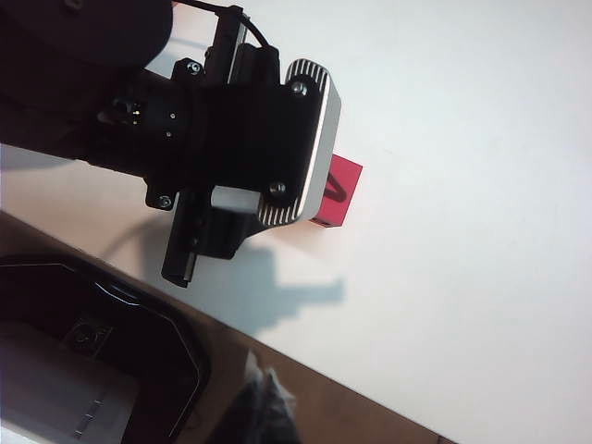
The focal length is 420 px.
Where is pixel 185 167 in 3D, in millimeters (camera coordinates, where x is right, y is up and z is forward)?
(-61, 28, 220)

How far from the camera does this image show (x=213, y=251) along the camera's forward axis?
245 mm

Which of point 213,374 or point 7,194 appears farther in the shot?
point 213,374

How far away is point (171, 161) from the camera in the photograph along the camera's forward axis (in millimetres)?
217

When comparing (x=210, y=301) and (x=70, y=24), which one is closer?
(x=70, y=24)

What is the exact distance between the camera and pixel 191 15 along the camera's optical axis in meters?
0.354

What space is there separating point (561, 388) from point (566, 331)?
2.15 inches

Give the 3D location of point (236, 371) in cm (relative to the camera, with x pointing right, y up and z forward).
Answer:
(-17.0, -39.4, 110.2)

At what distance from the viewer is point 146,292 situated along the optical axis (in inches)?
38.77

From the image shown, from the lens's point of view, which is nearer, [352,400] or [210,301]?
[210,301]

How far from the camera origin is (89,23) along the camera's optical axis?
0.131m

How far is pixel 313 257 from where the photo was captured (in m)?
0.365

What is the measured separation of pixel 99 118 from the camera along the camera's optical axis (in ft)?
0.634

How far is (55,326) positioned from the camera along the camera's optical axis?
2.962ft

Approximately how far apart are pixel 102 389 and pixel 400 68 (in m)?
0.813

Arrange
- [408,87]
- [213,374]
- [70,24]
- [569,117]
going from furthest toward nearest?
[213,374] > [569,117] > [408,87] > [70,24]

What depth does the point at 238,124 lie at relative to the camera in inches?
7.92

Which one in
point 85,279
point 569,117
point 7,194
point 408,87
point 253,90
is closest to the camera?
point 253,90

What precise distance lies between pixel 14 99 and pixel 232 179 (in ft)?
0.293

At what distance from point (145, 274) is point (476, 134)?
1.053ft

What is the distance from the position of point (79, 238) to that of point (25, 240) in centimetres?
80.6

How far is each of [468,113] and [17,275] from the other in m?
0.934

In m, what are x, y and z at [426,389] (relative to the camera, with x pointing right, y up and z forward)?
(0.112, -0.152, 0.379)
